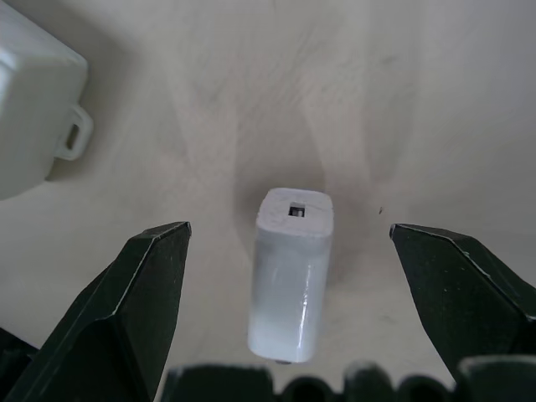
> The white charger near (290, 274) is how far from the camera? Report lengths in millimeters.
90 millimeters
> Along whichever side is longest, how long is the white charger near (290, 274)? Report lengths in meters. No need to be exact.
0.05 meters
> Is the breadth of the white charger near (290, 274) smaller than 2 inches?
Yes
